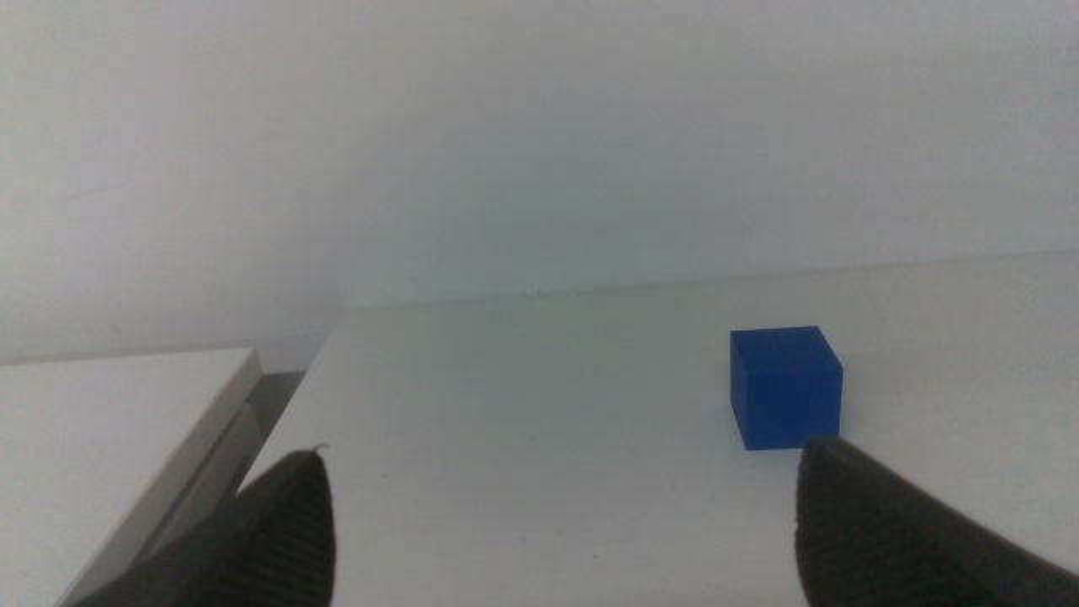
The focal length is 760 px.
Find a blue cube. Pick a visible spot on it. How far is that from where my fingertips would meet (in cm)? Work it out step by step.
Where the fingertips would meet: at (564, 502), depth: about 11.9 cm
Blue cube: at (788, 386), depth: about 39.9 cm
Forward = object depth - fingertip depth = 39.9 - 11.9 = 28.0 cm
Right of the fingertips: about 12.6 cm
Down from the fingertips: about 1.2 cm
Straight-line distance = sqrt(forward^2 + right^2 + down^2) = sqrt(28.0^2 + 12.6^2 + 1.2^2) = 30.7 cm
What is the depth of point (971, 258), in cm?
61.9
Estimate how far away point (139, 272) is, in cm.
64.7
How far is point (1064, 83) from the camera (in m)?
0.556
